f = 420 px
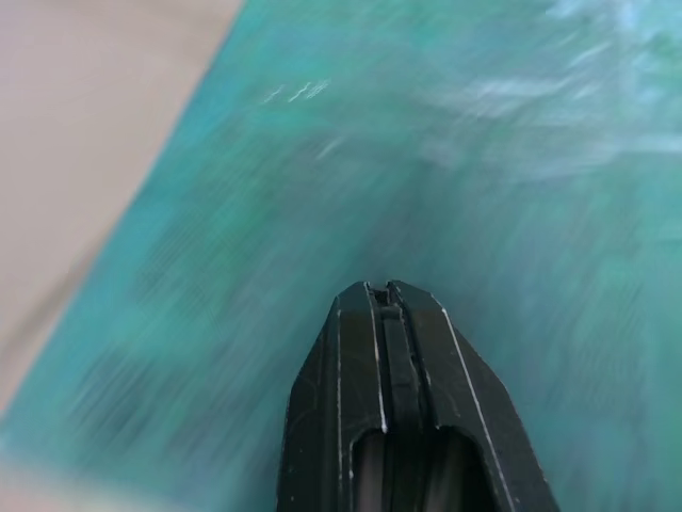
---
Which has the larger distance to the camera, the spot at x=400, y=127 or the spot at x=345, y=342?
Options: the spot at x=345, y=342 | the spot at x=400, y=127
the spot at x=400, y=127
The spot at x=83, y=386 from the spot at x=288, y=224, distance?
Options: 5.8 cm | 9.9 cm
5.8 cm
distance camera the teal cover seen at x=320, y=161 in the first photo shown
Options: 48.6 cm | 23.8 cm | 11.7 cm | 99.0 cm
11.7 cm
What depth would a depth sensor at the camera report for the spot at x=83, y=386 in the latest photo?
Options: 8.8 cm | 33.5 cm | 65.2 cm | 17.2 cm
8.8 cm
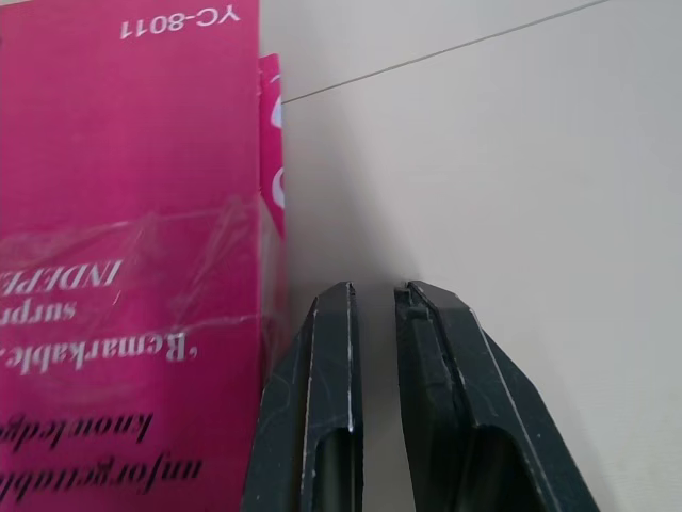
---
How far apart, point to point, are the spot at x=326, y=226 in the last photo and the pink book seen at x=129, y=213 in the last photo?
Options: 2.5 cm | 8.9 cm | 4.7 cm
4.7 cm
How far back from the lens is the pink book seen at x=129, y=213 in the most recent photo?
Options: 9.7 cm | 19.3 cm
9.7 cm
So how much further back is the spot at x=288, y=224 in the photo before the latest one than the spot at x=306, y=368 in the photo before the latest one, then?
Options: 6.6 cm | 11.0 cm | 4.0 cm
4.0 cm
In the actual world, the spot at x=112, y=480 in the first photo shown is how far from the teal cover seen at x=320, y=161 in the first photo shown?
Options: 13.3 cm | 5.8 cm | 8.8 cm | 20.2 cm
8.8 cm
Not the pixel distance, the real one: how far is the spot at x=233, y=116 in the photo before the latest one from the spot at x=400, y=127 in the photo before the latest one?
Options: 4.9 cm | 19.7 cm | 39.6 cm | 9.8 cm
4.9 cm
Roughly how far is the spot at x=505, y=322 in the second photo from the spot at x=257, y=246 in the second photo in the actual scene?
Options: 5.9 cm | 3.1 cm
5.9 cm
